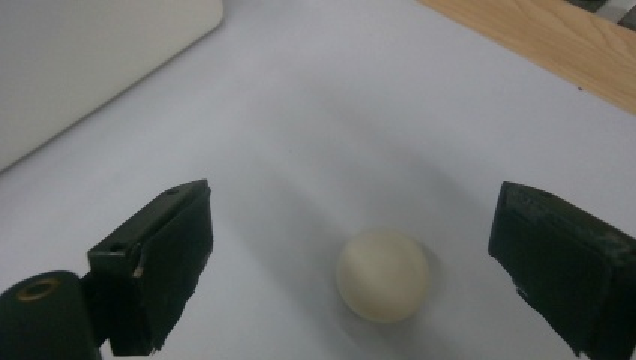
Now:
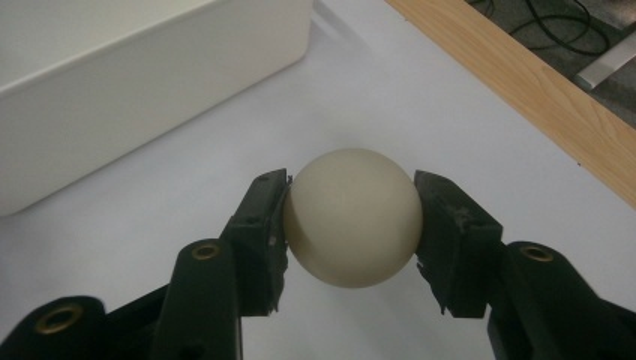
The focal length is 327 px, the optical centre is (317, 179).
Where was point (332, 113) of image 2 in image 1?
[260, 78]
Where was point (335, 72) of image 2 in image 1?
[263, 33]
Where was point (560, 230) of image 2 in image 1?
[564, 174]
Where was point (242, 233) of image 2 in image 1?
on the gripper
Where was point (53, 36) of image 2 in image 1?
out of view
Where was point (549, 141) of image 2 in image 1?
[536, 67]
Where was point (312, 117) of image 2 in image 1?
[237, 87]
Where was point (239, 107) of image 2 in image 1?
[151, 89]
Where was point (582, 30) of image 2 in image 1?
out of view
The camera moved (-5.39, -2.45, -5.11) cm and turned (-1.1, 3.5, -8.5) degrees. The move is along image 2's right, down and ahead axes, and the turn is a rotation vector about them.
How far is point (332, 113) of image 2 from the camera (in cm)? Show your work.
In image 1: (260, 78)
Lens distortion: small
With the camera's turn undone = (260, 78) rotated by (1.1, -3.5, 8.5) degrees = (255, 61)
Shift in x = 255 - 332 = -77 px
Pixels from centre = 255 - 317 = -62 px
Depth = (focal length · move right - pixels from centre · move ahead) / shift = (327 · (-5.39) - (-62) · (-5.11)) / (-77) = (-1762.53 - 316.82) / (-77) = -2079.35 / (-77) = 27.0 cm
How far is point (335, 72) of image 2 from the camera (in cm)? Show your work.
In image 1: (263, 33)
Lens distortion: small
With the camera's turn undone = (263, 33) rotated by (1.1, -3.5, 8.5) degrees = (265, 16)
Shift in x = 265 - 335 = -70 px
Pixels from centre = 265 - 317 = -52 px
Depth = (focal length · move right - pixels from centre · move ahead) / shift = (327 · (-5.39) - (-52) · (-5.11)) / (-70) = (-1762.53 - 265.72) / (-70) = -2028.25 / (-70) = 29.0 cm
